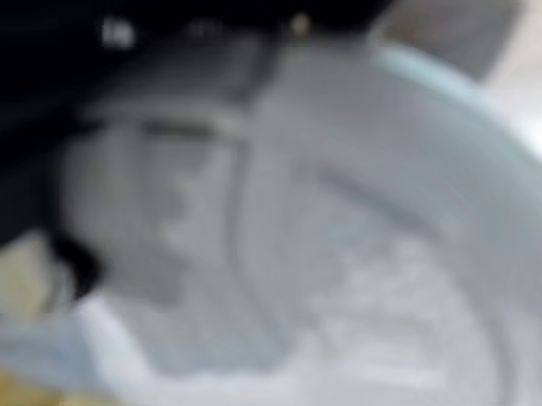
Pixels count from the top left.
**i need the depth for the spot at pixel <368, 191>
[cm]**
The spot at pixel <368, 191> sits about 9.6 centimeters away.

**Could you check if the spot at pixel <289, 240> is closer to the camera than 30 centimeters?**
yep

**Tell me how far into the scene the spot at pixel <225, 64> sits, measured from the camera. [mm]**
It's 88 millimeters away.

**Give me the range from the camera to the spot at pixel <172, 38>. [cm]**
7.9 centimeters or so.

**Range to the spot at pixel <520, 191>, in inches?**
It's about 3.7 inches away.

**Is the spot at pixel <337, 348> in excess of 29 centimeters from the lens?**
nope

